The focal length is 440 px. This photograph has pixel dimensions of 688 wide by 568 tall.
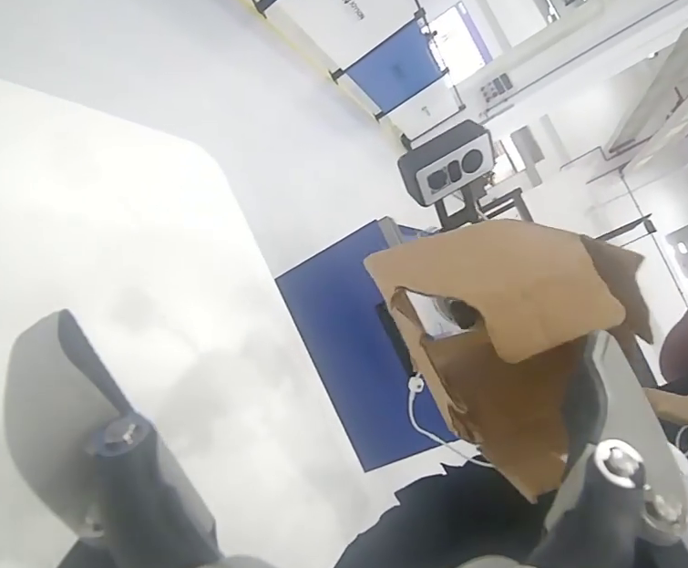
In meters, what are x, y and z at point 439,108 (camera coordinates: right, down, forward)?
(1.296, -2.376, 5.976)

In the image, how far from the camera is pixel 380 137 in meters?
5.686

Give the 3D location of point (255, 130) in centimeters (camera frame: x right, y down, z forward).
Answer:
(-52.3, -90.8, 268.6)

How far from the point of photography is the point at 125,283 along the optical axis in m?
0.439

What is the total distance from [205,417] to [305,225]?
7.483 feet

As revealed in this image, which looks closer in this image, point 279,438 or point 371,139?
point 279,438

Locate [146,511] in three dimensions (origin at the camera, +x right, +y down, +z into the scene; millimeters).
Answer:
(-30, 34, 65)

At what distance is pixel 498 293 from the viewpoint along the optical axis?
0.144 metres

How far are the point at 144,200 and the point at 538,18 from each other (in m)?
6.823

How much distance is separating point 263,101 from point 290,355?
2730 mm

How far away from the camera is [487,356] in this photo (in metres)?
0.152

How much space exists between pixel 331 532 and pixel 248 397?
19.5cm

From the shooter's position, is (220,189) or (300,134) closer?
(220,189)

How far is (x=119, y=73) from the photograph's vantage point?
1.840 meters

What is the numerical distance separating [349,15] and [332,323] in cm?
413.3

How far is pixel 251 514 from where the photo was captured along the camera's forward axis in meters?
0.424

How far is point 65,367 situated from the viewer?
81 millimetres

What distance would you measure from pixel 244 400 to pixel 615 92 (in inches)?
301.95

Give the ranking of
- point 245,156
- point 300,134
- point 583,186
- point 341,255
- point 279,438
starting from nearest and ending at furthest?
point 279,438 → point 341,255 → point 245,156 → point 300,134 → point 583,186

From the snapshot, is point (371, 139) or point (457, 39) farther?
point (457, 39)

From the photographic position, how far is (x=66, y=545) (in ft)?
0.926

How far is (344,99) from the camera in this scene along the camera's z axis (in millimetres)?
4924

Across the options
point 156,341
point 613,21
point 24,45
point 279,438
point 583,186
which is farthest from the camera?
point 583,186
